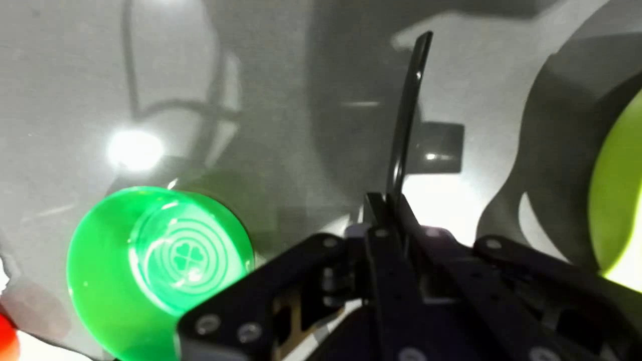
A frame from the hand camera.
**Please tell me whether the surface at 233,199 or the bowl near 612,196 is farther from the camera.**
Probably the surface at 233,199.

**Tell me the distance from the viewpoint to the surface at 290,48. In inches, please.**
Depth: 9.2 in.

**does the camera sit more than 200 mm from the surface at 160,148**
yes

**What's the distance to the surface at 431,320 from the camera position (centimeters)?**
Close to 8.2 cm.

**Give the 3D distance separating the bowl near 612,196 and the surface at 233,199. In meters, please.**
That's roughly 0.216 m.

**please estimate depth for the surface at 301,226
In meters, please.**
About 0.254 m.

